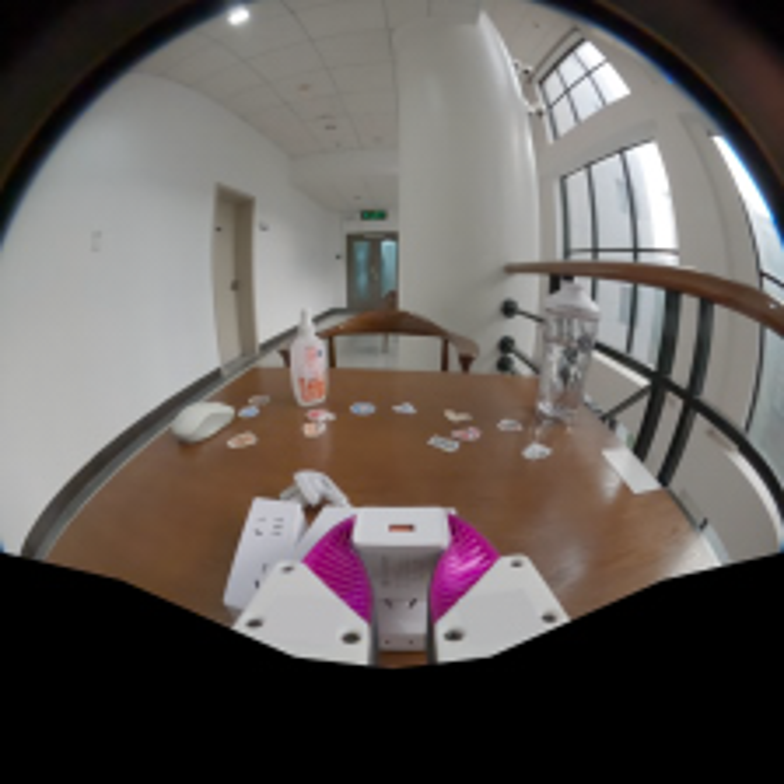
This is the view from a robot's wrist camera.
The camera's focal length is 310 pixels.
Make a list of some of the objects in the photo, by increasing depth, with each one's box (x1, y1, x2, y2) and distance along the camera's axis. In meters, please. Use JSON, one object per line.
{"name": "white power strip", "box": [224, 497, 304, 609], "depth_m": 0.192}
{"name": "white paper card", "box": [602, 448, 662, 494], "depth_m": 0.313}
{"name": "small sticker", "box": [522, 444, 553, 462], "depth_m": 0.346}
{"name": "clear water bottle", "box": [536, 280, 598, 424], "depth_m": 0.351}
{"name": "white computer mouse", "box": [172, 402, 234, 441], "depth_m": 0.354}
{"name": "white plastic bottle", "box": [290, 308, 329, 406], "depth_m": 0.449}
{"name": "brown wooden chair", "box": [280, 308, 480, 374], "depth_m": 1.128}

